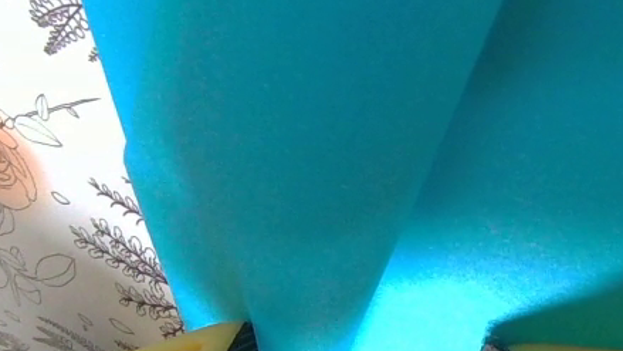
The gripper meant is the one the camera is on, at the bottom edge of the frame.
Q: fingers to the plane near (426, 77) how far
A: Looks like 5.0 cm.
